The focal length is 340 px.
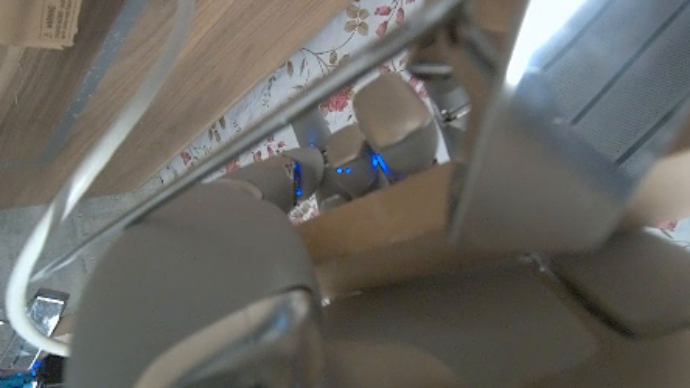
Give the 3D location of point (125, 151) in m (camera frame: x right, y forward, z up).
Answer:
(-0.432, 0.666, 0.077)

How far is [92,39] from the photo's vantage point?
1.257ft

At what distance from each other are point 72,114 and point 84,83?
7.7 centimetres

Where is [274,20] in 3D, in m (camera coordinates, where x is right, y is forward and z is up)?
(-0.099, 0.476, 0.222)

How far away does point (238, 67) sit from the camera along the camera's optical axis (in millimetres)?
548

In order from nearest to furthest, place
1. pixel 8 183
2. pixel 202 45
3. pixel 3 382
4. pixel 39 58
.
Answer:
pixel 3 382 → pixel 39 58 → pixel 202 45 → pixel 8 183

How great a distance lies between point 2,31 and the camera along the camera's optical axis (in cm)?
24.8

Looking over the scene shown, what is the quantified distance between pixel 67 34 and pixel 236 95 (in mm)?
357

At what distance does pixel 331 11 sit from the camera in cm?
50.7

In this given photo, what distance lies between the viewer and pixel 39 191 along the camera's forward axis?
2.232ft

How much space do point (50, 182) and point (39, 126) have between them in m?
0.228

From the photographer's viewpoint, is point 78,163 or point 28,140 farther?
point 78,163

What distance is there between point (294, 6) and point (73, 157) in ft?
1.557

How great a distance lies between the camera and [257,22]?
1.528ft

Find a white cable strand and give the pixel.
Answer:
(106, 148)

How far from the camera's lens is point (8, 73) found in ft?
1.242

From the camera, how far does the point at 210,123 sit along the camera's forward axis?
0.700m

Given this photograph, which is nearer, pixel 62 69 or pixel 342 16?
pixel 62 69
